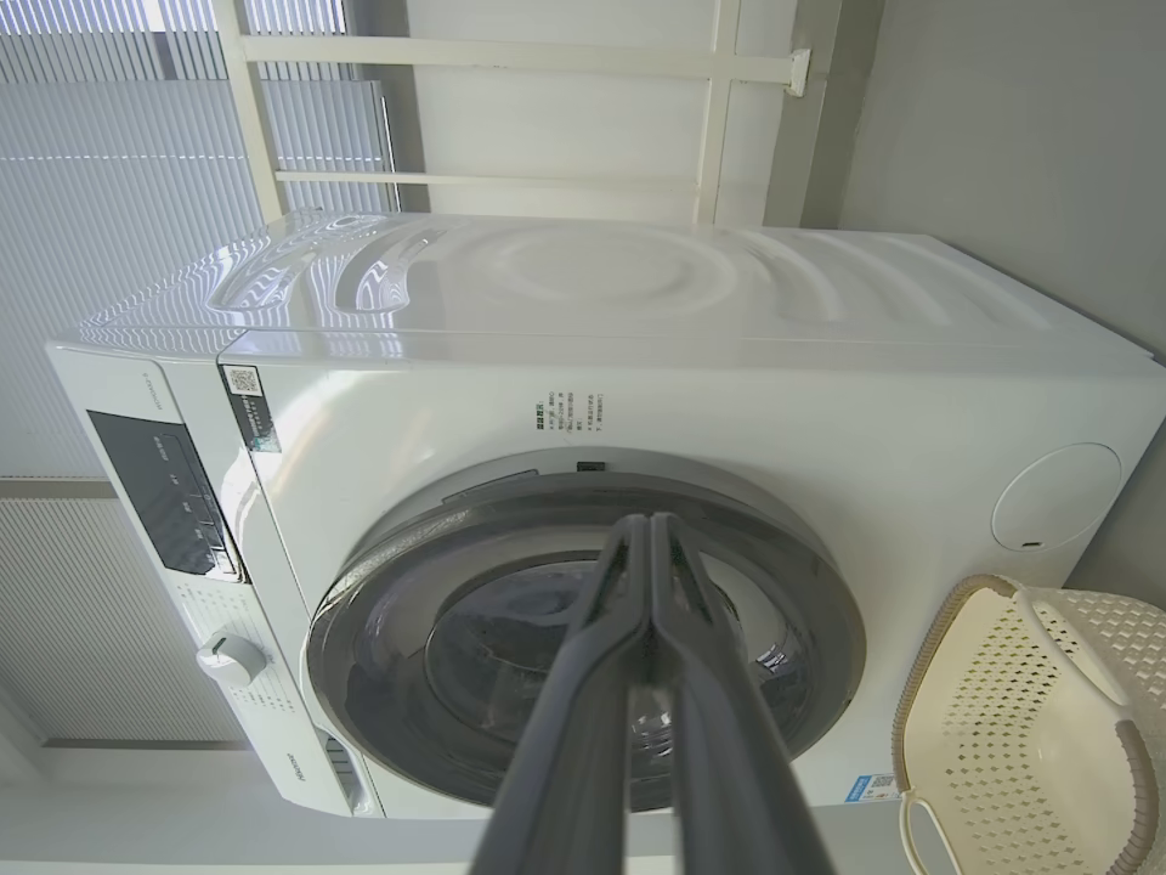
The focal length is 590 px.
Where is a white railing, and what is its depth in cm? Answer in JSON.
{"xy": [725, 68], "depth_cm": 95.6}
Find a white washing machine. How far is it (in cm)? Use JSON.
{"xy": [402, 393], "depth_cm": 37.0}
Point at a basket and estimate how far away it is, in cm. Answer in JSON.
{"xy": [1093, 755], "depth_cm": 51.2}
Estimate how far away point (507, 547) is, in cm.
40.3
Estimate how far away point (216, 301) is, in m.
0.420
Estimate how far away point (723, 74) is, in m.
0.960
